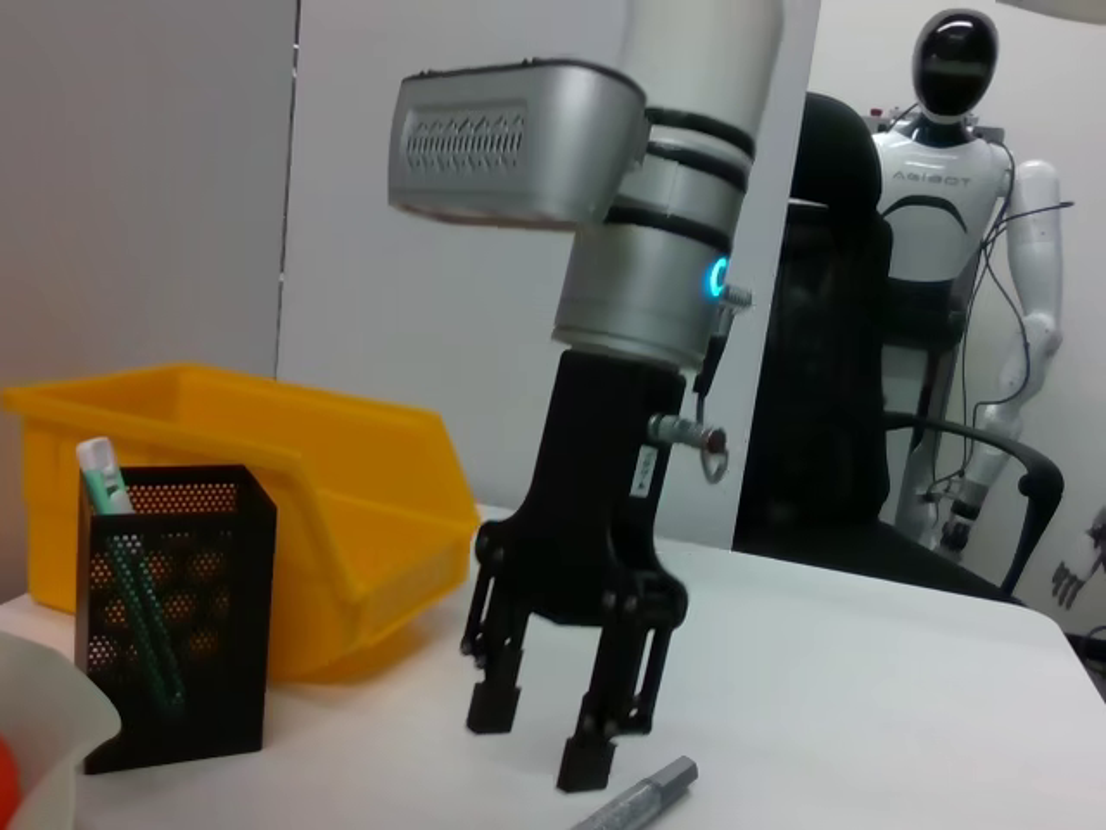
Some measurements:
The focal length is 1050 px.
Check the length of the pen holder at pixel (173, 614). Use metres.
0.13 meters.
How far from the art knife at pixel (636, 799) is the pen holder at pixel (173, 614), in metres?
0.20 meters.
For this image, determine the depth of the art knife at pixel (636, 799). Use metres.
0.43 meters.
Estimate depth: the pen holder at pixel (173, 614). Use metres.
0.43 meters.
